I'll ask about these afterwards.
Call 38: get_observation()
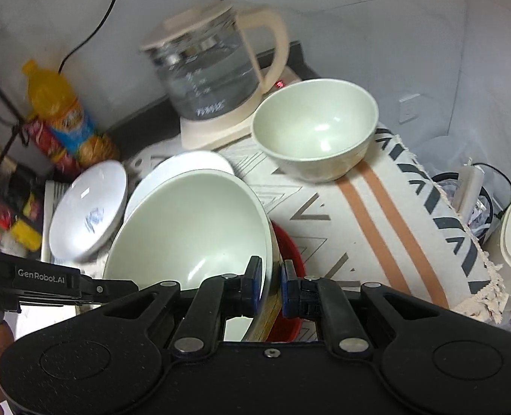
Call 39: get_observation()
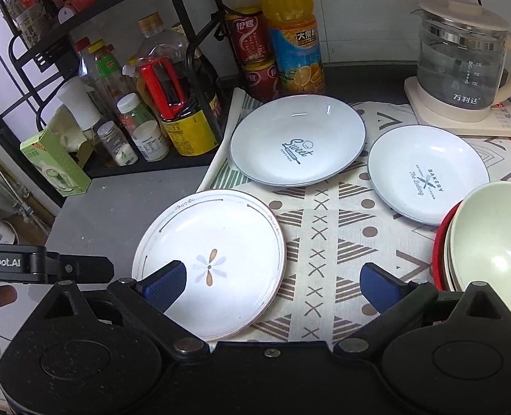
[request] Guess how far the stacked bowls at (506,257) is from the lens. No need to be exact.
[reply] 21 cm
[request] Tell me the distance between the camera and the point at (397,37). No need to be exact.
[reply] 40 cm
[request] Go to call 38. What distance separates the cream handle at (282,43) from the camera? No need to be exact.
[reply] 36 cm
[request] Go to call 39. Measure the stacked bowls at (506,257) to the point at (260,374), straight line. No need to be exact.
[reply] 32 cm
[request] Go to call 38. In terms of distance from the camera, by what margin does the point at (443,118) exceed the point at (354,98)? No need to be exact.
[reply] 48 cm
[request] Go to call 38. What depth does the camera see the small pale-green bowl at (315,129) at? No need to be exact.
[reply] 37 cm
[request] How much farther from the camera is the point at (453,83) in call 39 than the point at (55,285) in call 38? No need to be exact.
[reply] 17 cm
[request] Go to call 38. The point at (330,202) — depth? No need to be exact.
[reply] 32 cm
